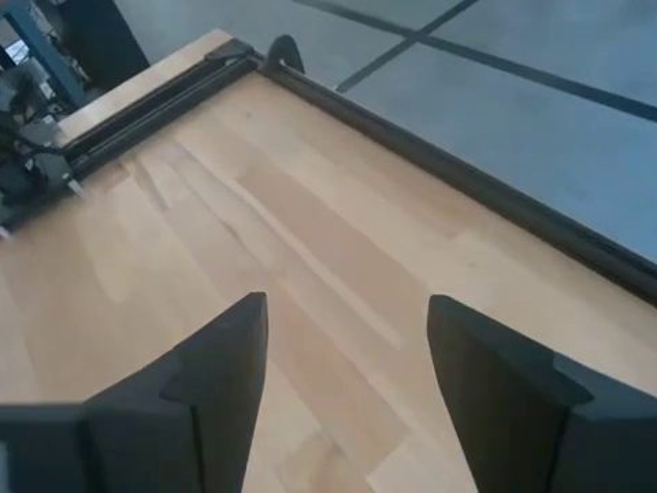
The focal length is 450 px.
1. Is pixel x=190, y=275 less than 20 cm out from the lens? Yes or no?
no
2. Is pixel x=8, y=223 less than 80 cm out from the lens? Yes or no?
yes
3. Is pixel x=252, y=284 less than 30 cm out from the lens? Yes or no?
no
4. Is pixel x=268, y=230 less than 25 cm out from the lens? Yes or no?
no
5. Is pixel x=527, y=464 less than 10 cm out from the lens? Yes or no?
yes
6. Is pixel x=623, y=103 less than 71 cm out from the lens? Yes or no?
no
